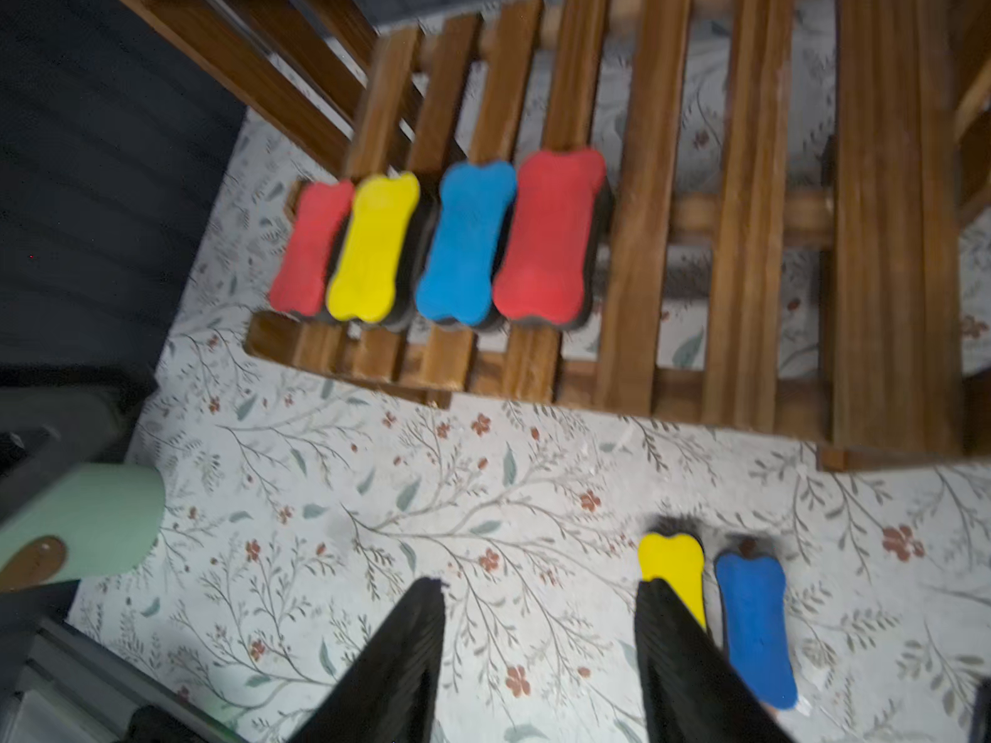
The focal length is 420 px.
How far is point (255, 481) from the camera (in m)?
0.42
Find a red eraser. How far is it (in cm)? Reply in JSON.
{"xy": [325, 200], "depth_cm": 22.4}
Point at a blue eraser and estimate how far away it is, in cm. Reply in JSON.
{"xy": [476, 189], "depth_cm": 19.2}
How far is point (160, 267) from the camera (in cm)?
54.9
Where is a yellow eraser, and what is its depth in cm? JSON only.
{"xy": [363, 283], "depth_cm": 20.2}
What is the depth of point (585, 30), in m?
0.21
